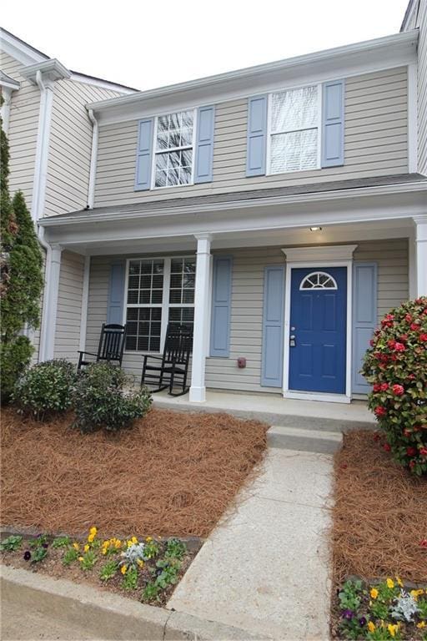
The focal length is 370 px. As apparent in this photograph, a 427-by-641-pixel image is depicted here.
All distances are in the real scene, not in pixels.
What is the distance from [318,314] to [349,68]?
3.69 meters

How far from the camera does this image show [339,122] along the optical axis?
5.55 m

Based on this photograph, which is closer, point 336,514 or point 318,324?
point 336,514

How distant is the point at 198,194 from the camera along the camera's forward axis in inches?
245

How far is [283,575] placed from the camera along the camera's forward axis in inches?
79.7

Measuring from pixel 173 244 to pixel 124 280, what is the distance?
3.92 ft

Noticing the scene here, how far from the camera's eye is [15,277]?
15.1ft

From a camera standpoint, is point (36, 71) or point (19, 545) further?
point (36, 71)

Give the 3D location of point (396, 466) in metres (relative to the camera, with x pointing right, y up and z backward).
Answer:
(1.54, -1.22, -3.15)

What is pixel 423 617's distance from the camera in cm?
172

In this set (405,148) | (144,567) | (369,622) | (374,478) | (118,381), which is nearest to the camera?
(369,622)

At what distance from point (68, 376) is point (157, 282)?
251cm

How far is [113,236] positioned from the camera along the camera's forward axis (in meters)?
5.55

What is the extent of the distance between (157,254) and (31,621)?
5327mm

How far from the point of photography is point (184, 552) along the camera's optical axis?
2254mm

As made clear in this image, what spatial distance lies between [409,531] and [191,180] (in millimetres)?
5667

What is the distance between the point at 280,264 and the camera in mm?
5734

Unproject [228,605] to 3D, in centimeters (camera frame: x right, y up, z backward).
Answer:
(7, -138, -181)

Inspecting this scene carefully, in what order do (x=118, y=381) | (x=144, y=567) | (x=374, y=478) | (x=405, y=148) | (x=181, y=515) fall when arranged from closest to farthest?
1. (x=144, y=567)
2. (x=181, y=515)
3. (x=374, y=478)
4. (x=118, y=381)
5. (x=405, y=148)

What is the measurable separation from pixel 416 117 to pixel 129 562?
20.1ft

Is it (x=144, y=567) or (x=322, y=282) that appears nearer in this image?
(x=144, y=567)

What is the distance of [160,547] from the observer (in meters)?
2.28

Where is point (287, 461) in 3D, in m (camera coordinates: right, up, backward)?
(0.71, -1.35, -3.58)
